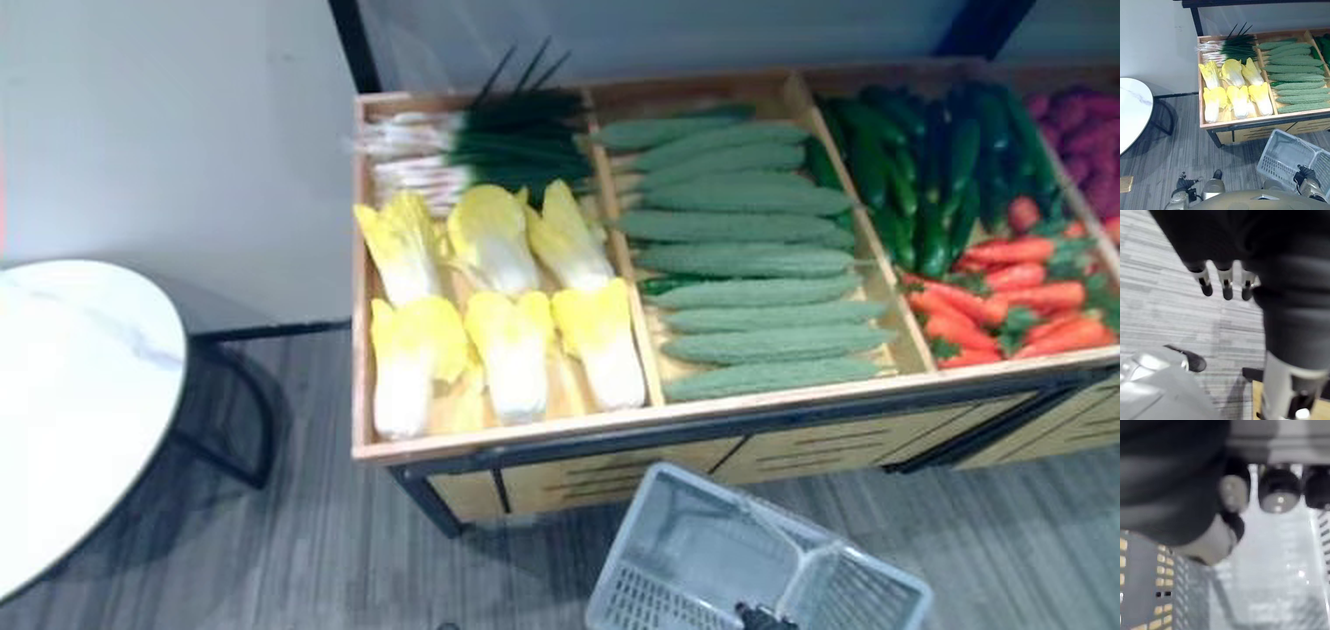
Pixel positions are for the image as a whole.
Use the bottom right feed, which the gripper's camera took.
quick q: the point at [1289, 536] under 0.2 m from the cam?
no
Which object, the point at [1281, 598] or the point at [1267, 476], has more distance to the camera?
It would be the point at [1281, 598].
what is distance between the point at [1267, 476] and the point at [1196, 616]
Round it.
Looks like 0.29 m.
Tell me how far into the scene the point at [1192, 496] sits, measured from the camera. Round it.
0.06 m.
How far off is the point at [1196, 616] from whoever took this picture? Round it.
The depth is 0.34 m.
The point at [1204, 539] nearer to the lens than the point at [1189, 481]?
no
